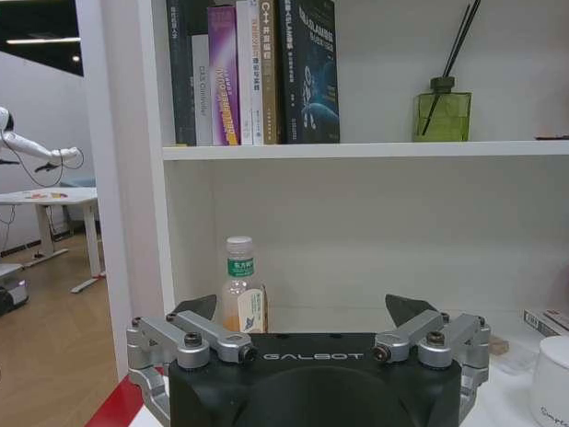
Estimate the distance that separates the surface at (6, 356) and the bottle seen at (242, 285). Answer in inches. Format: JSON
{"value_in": 85.6}
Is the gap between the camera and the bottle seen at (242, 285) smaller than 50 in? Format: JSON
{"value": true}
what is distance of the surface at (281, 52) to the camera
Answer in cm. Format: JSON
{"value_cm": 52.0}
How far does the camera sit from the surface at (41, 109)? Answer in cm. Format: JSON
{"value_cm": 437.5}
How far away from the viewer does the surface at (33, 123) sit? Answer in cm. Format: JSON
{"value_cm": 423.9}
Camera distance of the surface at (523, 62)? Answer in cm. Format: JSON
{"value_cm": 66.0}
